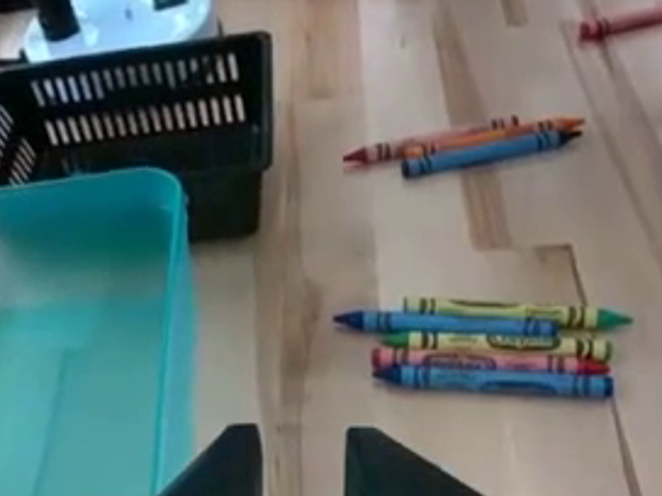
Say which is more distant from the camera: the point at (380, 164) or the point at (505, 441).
point at (380, 164)
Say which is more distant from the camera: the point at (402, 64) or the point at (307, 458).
point at (402, 64)
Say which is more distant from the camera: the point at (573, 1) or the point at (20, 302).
point at (573, 1)
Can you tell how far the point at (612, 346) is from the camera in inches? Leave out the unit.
13
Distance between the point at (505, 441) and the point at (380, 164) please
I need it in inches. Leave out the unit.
7
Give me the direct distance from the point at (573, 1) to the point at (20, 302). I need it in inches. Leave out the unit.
15
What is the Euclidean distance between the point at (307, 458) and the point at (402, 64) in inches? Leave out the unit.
11
